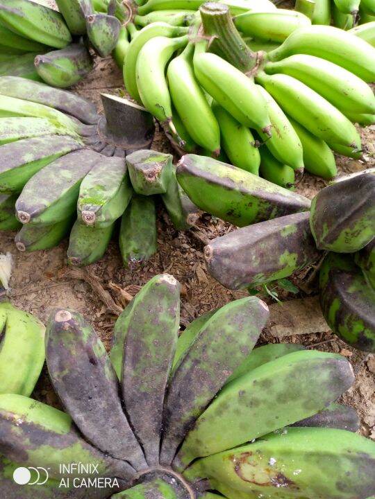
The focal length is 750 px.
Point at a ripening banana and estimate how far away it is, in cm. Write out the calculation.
Position in the image: (193, 102)
Edges: (176, 57), (215, 154)
Size in pixels = √((215 − 176)² + (154 − 57)²) = 105 px
Actual size ≈ 9.9 cm
Depth = focal length × actual size / size in pixels = 750 × 9.9 / 105 = 70.7 cm
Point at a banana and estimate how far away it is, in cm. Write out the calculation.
Position in the image: (209, 366)
Edges: (160, 461), (253, 296)
Size in pixels = √((253 − 160)² + (461 − 296)²) = 189 px
Actual size ≈ 13.5 cm
Depth = focal length × actual size / size in pixels = 750 × 13.5 / 189 = 53.6 cm
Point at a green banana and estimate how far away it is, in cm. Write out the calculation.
Position in the image: (267, 408)
Edges: (178, 455), (346, 360)
Size in pixels = √((346 − 178)² + (455 − 360)²) = 193 px
Actual size ≈ 13.4 cm
Depth = focal length × actual size / size in pixels = 750 × 13.4 / 193 = 52.1 cm
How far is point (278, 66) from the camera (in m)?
0.744
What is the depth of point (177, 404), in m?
0.534
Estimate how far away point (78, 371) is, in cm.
51.4
